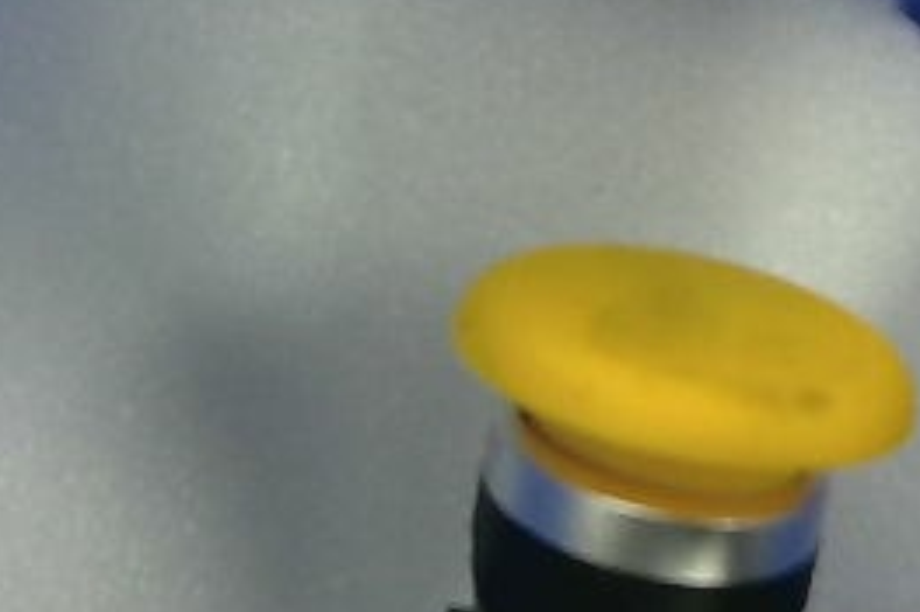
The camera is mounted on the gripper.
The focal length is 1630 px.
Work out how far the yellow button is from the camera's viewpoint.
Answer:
134mm
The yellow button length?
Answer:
40mm
